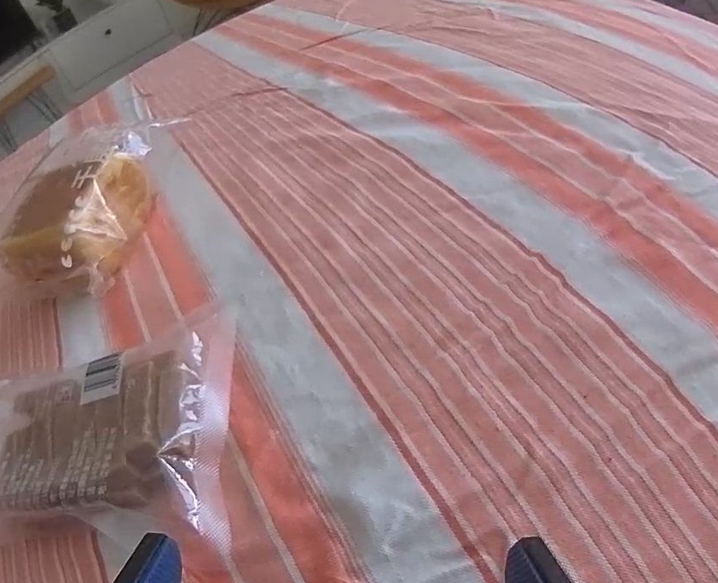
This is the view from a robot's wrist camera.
Of the surface at 579,499 and the surface at 131,458, the one nearer the lens is the surface at 579,499.
Of the surface at 81,511 and the surface at 680,276, the one nearer the lens is the surface at 81,511.
Of the surface at 220,158 and the surface at 5,536, the one nearer the lens is the surface at 5,536.
The surface at 242,412 appears at a camera distance of 0.174 m.
The surface at 220,158 and the surface at 131,458 sit about 0.206 m from each other.
The vector from the surface at 81,511 to the surface at 579,499 has a length of 0.152 m.
